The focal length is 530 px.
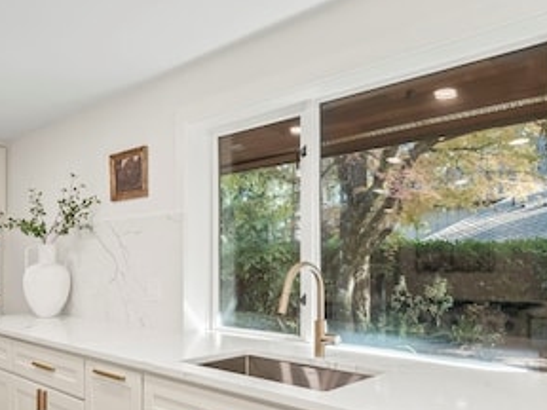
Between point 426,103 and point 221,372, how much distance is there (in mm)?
1260

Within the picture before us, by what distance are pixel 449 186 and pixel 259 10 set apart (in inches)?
40.1

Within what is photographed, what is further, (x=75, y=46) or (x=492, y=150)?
(x=75, y=46)

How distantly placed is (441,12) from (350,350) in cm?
127

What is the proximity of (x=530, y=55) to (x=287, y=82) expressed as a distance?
0.93m

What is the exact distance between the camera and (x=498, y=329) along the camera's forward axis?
178 centimetres

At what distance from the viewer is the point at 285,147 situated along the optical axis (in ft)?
8.45

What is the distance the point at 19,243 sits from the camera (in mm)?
4101

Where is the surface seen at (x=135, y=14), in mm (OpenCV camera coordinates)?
(-561, -759, 2235)

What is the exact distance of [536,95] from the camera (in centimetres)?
181

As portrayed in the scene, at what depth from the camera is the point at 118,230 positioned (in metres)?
3.16

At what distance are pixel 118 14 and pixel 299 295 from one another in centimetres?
141

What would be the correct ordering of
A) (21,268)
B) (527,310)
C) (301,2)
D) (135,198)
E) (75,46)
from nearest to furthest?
(527,310) → (301,2) → (75,46) → (135,198) → (21,268)

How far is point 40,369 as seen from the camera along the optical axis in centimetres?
244

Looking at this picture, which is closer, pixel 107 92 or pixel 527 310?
pixel 527 310

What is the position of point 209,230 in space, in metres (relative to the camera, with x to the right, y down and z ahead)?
(-0.35, 0.15, 2.85)

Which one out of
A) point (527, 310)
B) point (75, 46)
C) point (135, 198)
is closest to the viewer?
point (527, 310)

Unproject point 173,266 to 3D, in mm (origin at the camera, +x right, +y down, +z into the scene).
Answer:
(-530, 337, 2773)

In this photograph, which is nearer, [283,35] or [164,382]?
[164,382]

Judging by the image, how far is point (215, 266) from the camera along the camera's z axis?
2.82m

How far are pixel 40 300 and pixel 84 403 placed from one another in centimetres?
142

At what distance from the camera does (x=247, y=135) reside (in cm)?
277

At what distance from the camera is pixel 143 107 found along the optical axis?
3.08m
